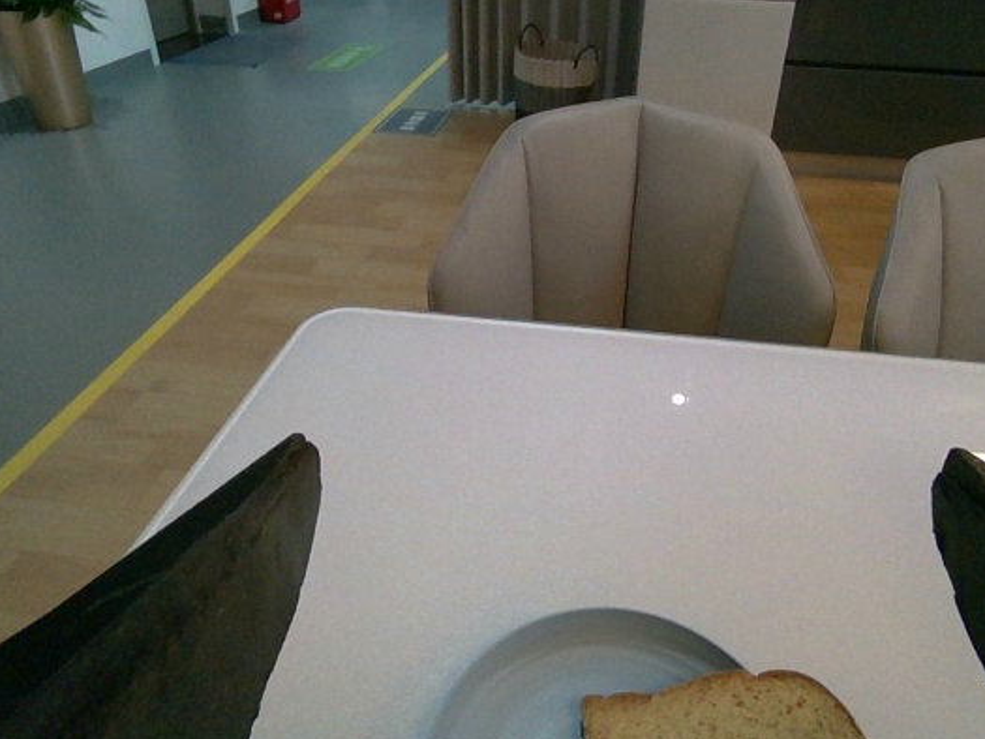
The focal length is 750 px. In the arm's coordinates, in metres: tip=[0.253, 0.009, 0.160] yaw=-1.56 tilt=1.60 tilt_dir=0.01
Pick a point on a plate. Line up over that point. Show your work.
Plate: at (520, 693)
Where the gripper would land: below the picture
Gap right in the picture ≈ -0.012 m
Gap up in the picture ≈ 0.200 m
Picture right, in the arm's axes = (cos(yaw), sin(yaw)) = (cos(-1.56), sin(-1.56)) = (0.011, -1.000)
Picture up, in the arm's axes = (-sin(yaw), cos(yaw)) = (1.000, 0.011)
Move = gap right · picture right + gap up · picture up = -0.012 · (0.011, -1.000) + 0.200 · (1.000, 0.011) = (0.200, 0.014) m
Target = tip + move = (0.253, 0.009) + (0.200, 0.014) = (0.453, 0.023) m
Distance to move = √(0.200² + 0.014²) = 0.200 m
Already lined up (within 0.02 m)? 0.200 ≥ 0.02, so no
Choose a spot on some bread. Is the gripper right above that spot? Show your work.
Bread: at (736, 709)
Where the gripper would land: below the picture
Gap right in the picture ≈ 0.104 m
Gap up in the picture ≈ 0.169 m
Picture right, in the arm's axes = (cos(yaw), sin(yaw)) = (cos(-1.56), sin(-1.56)) = (0.011, -1.000)
Picture up, in the arm's axes = (-sin(yaw), cos(yaw)) = (1.000, 0.011)
Move = gap right · picture right + gap up · picture up = 0.104 · (0.011, -1.000) + 0.169 · (1.000, 0.011) = (0.170, -0.102) m
Target = tip + move = (0.253, 0.009) + (0.170, -0.102) = (0.423, -0.093) m
Distance to move = √(0.170² + (-0.102)²) = 0.198 m
Lined up (within 0.02 m)? 0.198 ≥ 0.02, so no
